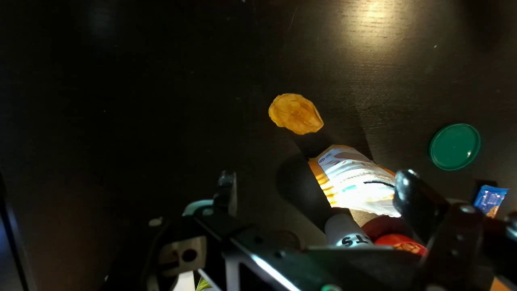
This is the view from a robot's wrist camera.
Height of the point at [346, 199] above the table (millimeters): 171
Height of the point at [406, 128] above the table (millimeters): 0
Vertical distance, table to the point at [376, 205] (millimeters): 181
